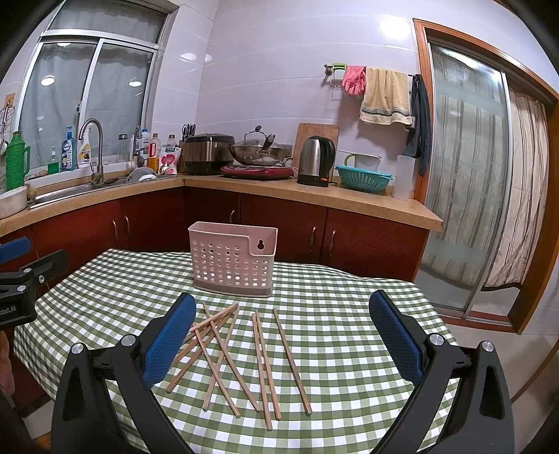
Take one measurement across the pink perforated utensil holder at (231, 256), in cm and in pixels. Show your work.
Actual size ≈ 15.8 cm
Opposite edges: (227, 294), (233, 224)
Apparent size = sqrt((233 - 227)^2 + (294 - 224)^2) = 70 px
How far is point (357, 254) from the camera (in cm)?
73.2
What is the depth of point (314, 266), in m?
0.648
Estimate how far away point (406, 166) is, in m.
0.837
